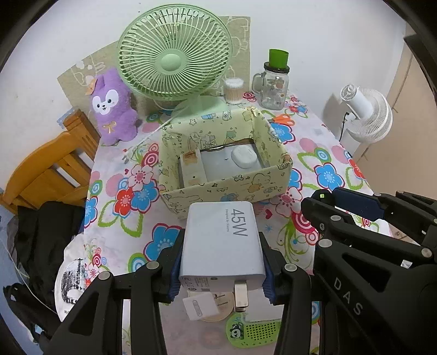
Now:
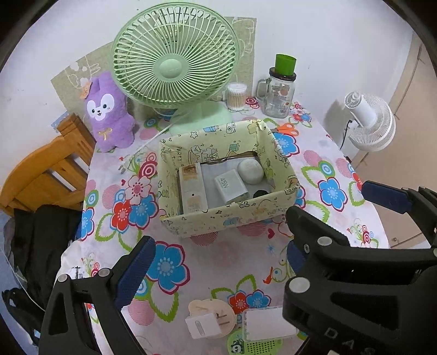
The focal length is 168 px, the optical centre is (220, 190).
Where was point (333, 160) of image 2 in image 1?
[329, 147]
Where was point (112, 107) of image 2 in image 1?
[116, 102]
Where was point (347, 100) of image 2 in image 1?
[342, 93]
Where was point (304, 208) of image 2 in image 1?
[301, 190]
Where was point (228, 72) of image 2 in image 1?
[223, 65]
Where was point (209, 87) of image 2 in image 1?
[206, 79]
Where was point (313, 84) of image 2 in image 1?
[309, 78]
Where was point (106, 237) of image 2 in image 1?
[108, 223]
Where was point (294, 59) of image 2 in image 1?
[287, 53]
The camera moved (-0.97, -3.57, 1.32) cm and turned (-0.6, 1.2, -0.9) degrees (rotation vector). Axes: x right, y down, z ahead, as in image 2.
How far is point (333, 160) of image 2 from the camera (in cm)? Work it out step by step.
Same point in image 1: (329, 147)
Lens distortion: too large to triangulate
Estimated depth ≈ 36.0 cm
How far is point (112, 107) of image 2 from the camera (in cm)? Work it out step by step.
Same point in image 1: (116, 102)
Lens distortion: too large to triangulate
Estimated depth ≈ 31.5 cm
